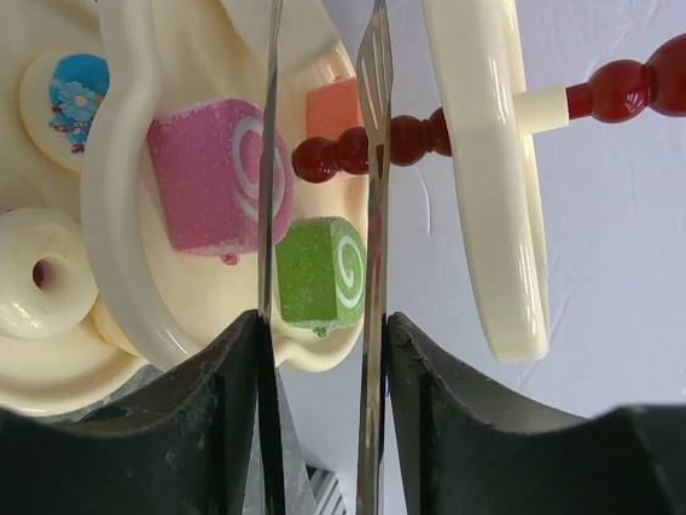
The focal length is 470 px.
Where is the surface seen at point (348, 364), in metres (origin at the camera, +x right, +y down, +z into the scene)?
(0.006, 0.121, 0.534)

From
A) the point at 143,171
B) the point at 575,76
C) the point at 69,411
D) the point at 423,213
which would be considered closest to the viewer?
the point at 143,171

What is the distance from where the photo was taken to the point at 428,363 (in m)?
0.100

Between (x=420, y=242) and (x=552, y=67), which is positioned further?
(x=420, y=242)

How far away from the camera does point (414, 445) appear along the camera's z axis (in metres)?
0.096

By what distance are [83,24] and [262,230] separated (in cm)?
20.9

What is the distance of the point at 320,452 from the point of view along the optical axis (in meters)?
0.620

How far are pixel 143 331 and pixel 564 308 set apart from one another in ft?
1.178

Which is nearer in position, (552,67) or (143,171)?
(143,171)

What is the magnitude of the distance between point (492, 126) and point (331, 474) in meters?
0.595

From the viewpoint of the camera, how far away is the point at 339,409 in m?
0.570

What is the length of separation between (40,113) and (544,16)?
0.319 m

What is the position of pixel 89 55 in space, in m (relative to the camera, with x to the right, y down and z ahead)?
(-0.143, -0.114, 0.262)

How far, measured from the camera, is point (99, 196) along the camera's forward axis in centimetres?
14.7

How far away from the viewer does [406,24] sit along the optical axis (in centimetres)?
35.7

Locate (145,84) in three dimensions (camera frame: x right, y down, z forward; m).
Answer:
(-0.068, -0.060, 0.162)

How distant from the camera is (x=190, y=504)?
6.7 centimetres

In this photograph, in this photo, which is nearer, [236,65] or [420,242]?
[236,65]

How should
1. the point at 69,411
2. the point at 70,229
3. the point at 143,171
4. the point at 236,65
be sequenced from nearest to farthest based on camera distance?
the point at 143,171 < the point at 236,65 < the point at 70,229 < the point at 69,411

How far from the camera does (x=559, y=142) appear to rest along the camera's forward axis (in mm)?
354

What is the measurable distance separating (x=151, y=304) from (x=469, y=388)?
114mm

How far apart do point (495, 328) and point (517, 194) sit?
4.2 cm

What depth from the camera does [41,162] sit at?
26.1cm
